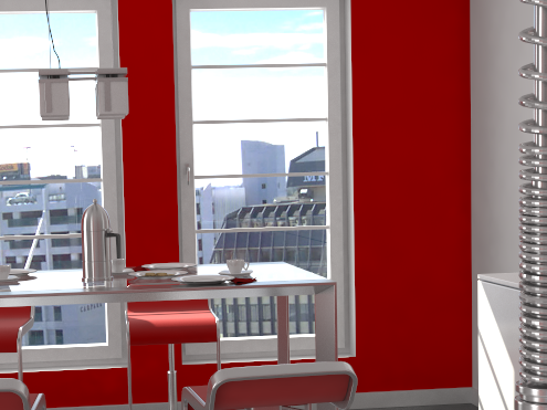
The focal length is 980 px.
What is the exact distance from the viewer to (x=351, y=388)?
8.65ft

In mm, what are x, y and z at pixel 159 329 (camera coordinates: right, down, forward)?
(-484, 532, 4141)

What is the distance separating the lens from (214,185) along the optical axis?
18.4 feet

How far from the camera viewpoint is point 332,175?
573 cm

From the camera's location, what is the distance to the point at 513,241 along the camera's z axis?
528cm

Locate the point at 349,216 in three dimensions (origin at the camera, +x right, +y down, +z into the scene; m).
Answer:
(0.43, 0.07, 5.73)

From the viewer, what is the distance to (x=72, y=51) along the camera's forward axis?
542 cm

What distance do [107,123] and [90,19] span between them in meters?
0.58

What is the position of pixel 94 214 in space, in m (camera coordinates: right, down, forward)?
(-0.62, 0.03, 3.38)

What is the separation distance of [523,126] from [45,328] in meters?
4.95

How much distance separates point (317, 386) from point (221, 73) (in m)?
3.23

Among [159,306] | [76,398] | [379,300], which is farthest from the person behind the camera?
[379,300]

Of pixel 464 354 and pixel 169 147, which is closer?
pixel 169 147

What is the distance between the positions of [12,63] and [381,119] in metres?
2.09

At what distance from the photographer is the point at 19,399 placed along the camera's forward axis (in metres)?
2.45

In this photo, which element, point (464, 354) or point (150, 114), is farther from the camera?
point (464, 354)

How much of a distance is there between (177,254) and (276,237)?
61cm

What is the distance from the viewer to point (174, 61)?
554 centimetres

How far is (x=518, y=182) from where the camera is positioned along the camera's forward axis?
5204mm

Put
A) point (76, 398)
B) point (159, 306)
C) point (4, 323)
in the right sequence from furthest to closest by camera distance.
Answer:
point (76, 398)
point (159, 306)
point (4, 323)

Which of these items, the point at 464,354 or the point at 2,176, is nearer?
the point at 2,176

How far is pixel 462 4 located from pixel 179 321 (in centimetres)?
267

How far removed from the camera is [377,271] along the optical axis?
5.68m
